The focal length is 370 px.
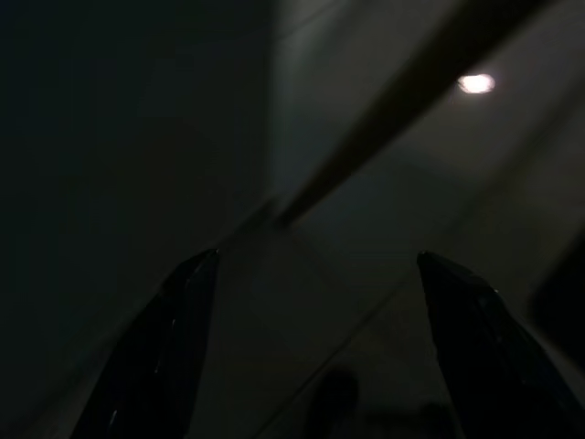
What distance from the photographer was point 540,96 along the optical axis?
0.890 meters

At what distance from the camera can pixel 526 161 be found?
2.857ft

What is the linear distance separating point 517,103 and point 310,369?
78.0 centimetres

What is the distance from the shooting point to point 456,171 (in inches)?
33.77

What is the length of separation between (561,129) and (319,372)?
807mm

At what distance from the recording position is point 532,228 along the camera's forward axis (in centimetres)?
84.2

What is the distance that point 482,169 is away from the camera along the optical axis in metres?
0.863

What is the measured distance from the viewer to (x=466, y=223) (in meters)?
0.832

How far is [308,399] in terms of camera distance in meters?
0.630

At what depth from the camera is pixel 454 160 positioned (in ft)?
2.831

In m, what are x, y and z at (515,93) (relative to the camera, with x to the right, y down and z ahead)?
(0.531, -0.302, 0.892)

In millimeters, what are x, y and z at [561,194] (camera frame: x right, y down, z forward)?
(619, -57, 860)

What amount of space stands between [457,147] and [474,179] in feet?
0.277

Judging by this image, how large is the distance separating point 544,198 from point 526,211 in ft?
0.184

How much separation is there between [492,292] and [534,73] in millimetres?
1038

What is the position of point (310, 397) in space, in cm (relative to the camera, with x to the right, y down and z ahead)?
(2.5, 30.4, 63.1)

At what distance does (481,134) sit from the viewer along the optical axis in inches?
34.64

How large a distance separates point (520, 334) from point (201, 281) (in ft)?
0.242
